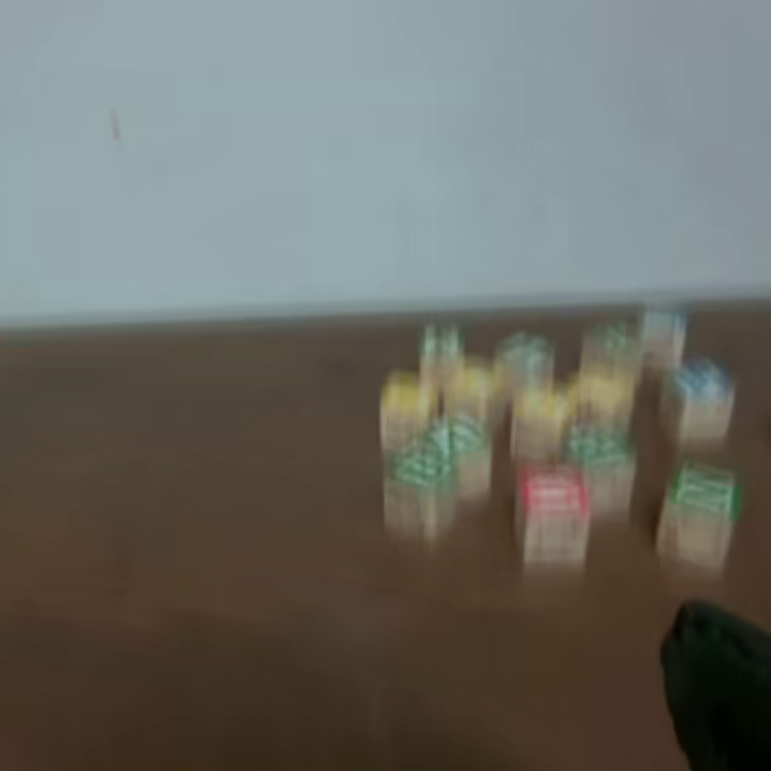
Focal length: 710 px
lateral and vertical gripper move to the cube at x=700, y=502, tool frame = right: 180 mm, then down: 120 mm
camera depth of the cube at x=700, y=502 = 330 mm
